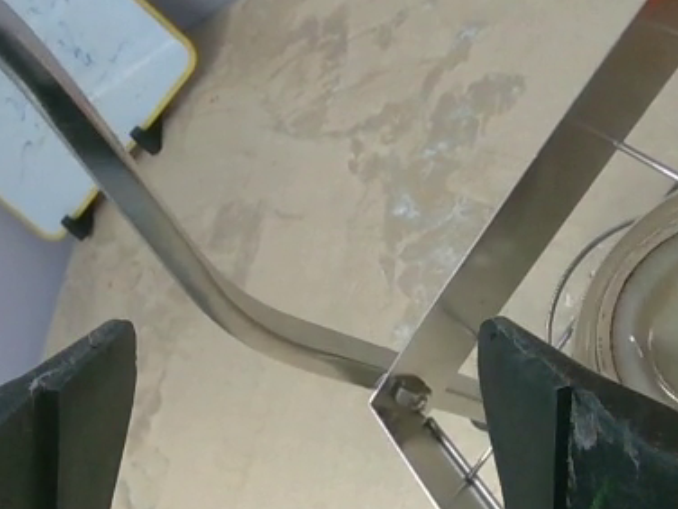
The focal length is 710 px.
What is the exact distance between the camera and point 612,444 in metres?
0.085

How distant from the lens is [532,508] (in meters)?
0.115

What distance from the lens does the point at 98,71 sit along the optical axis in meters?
0.661

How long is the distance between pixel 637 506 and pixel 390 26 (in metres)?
0.412

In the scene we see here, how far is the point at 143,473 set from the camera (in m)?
0.514

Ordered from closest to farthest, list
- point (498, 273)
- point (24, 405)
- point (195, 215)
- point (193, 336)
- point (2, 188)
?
point (24, 405)
point (498, 273)
point (193, 336)
point (195, 215)
point (2, 188)

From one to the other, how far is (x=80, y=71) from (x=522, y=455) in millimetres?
645

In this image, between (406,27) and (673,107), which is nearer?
(673,107)

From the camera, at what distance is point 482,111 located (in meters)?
0.366

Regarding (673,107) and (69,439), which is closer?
(69,439)

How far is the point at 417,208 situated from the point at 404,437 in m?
0.165

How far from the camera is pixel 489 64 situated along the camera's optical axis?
1.225 feet

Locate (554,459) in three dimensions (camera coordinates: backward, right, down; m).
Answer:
(-0.105, 0.032, 0.030)

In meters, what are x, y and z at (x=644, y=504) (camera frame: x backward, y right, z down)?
(-0.076, 0.033, 0.027)

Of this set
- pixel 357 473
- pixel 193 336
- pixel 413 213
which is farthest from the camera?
pixel 193 336

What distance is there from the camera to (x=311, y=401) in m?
0.397

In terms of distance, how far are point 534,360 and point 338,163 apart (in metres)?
0.343

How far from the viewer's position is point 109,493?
0.414 feet

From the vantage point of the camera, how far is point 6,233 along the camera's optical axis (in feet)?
2.588

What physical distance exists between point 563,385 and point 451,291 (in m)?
0.139

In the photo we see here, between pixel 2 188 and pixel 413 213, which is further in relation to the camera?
pixel 2 188

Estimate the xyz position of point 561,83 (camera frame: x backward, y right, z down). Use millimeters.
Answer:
(-332, 103, -79)

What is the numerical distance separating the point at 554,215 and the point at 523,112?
0.376ft
